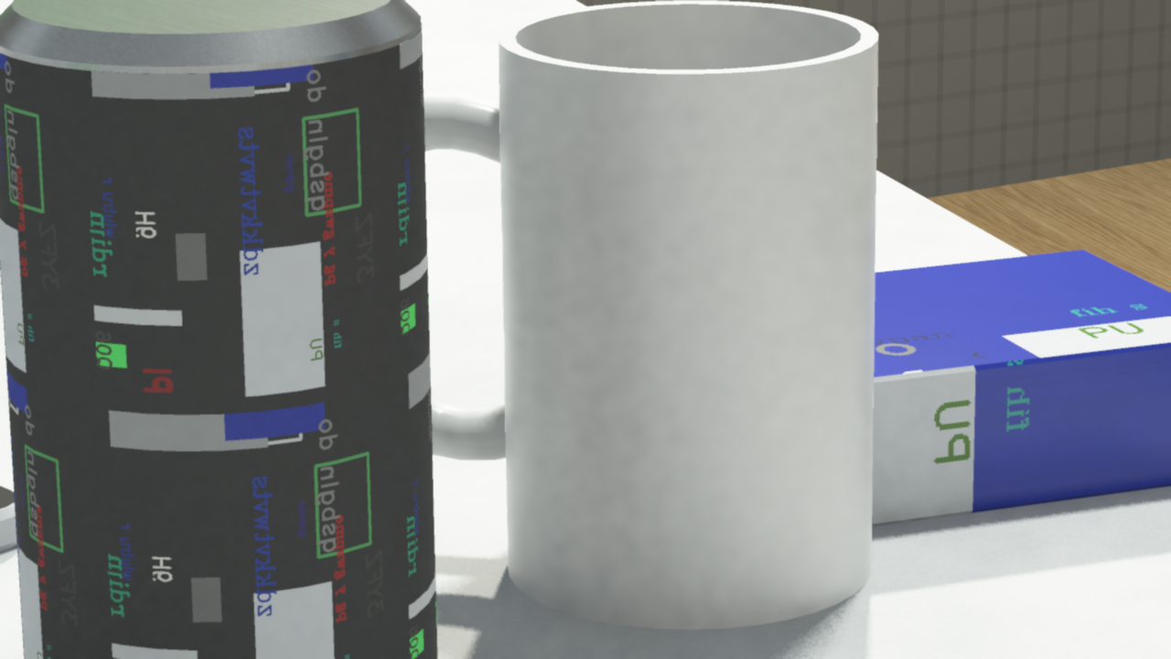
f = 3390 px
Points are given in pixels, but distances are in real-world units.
Euclidean the spot at (882,57)–the spot at (822,270): 155 inches.
the mug at (681,308) vs the spot at (149,297) closest: The spot at (149,297).
depth to the spot at (822,270): 23 inches.
depth of the spot at (1018,613): 24 inches.
the box at (1017,385) depth value: 26 inches.
further back: the spot at (882,57) or the spot at (770,410): The spot at (882,57).
the spot at (721,514) distance from viewpoint: 23 inches.
